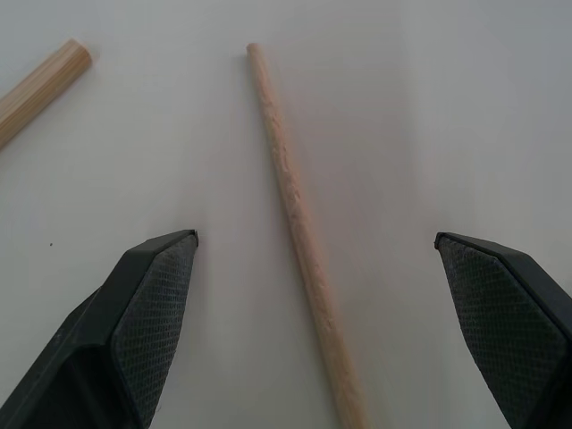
need distance the spot at (151, 220) to the wooden chopstick at (299, 232)
No need to be exact.
=> 0.04 m
How far into the scene is the spot at (151, 220), counting from the camera? No need to be exact.
=> 0.11 m
Find out if the wooden chopstick at (299, 232) is farther than 0.2 m from the camera
(yes/no)
=> No
Could you estimate how far the spot at (326, 218) is from the camera? No need to be exact.
=> 0.11 m
Compute the depth of the spot at (221, 94) in camera coordinates. No need to be exact.
=> 0.12 m
Give me the range from the camera to the spot at (284, 260). No need to be exact.
=> 0.11 m
Give me the depth of the spot at (40, 139). No need to be exact.
=> 0.11 m
